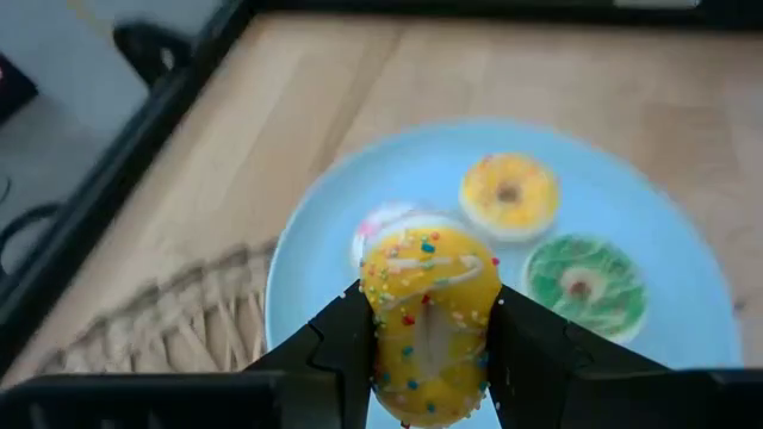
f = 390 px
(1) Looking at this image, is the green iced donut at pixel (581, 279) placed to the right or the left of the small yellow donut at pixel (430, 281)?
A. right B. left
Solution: A.
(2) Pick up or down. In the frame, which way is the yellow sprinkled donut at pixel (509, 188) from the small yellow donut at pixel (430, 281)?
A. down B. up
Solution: B.
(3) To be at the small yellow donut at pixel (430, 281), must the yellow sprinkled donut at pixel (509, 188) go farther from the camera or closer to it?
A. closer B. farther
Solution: A.
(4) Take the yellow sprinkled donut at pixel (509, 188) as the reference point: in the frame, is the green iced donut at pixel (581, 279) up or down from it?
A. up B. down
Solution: B.
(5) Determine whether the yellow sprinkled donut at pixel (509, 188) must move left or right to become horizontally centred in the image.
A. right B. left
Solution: B.
